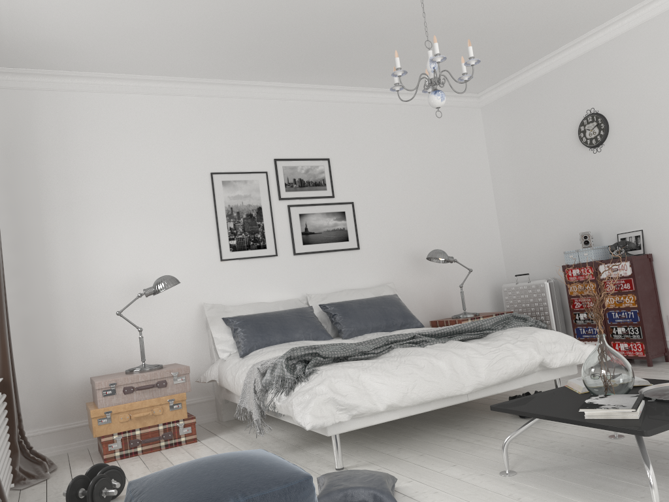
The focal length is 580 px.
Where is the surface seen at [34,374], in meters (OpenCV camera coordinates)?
(-2.29, 0.95, 4.44)

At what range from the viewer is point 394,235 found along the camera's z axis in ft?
19.9

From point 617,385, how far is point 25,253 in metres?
4.19

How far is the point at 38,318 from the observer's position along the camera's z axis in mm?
4499

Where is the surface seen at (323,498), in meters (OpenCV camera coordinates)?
(-0.04, 1.02, 2.39)

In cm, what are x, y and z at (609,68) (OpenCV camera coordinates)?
(250, -166, 528)

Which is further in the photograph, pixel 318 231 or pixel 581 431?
pixel 318 231

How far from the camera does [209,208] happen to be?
521cm

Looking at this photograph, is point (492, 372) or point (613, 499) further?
point (492, 372)

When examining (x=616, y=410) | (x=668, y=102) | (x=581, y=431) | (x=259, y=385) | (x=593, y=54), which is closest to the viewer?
(x=616, y=410)

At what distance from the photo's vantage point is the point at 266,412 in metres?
3.82

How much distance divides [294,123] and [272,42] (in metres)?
1.09

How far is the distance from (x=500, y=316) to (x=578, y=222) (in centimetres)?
216

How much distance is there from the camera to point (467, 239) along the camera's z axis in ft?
21.2

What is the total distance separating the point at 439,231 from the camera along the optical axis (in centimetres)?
632

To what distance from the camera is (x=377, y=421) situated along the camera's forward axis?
313cm

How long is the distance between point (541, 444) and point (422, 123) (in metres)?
4.13

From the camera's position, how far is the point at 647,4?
4.85 m

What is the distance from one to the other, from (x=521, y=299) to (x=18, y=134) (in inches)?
193

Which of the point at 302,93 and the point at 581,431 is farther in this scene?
the point at 302,93

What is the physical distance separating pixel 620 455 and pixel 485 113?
478 cm

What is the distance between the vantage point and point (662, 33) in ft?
15.8

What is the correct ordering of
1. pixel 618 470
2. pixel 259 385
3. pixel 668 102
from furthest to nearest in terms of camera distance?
pixel 668 102, pixel 259 385, pixel 618 470
